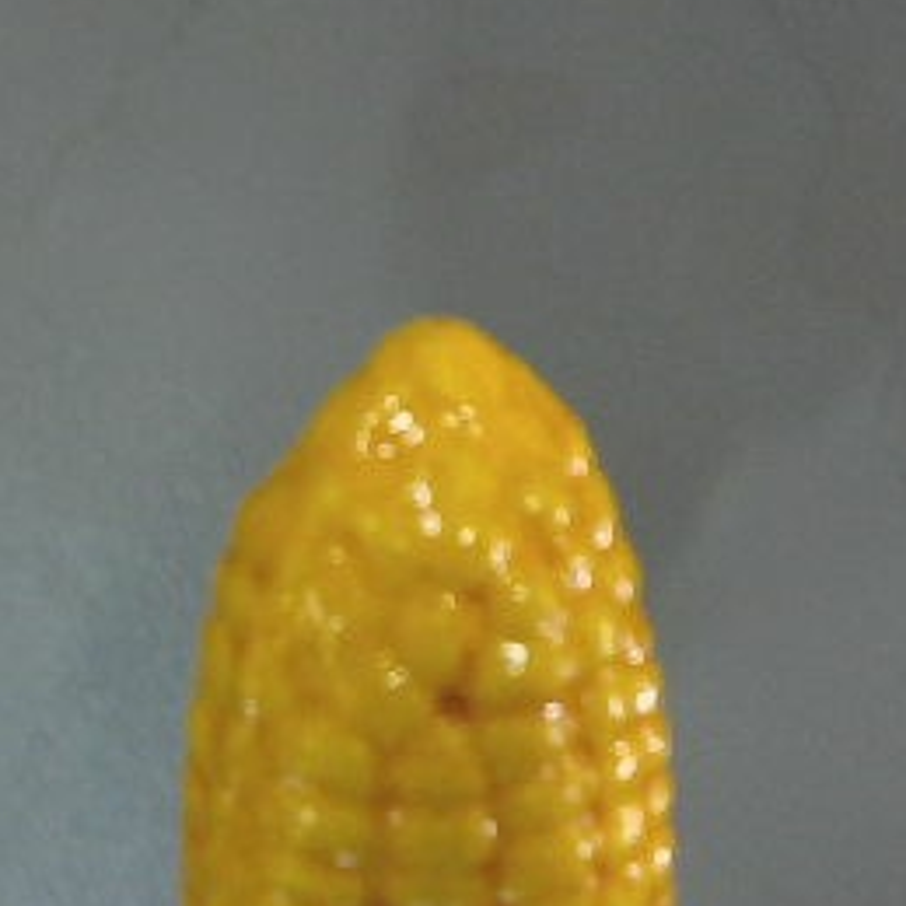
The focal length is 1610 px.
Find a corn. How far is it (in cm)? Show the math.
Location: (432, 743)
Edges: (190, 704), (662, 704)
Apparent size = 662 - 190 = 472 px
Actual size ≈ 4.4 cm
Distance from the camera = focal length * actual size / apparent size = 1610 * 4.4 / 472 = 15.0 cm
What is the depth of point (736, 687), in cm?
22.1
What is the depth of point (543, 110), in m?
0.20
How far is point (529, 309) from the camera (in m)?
0.21
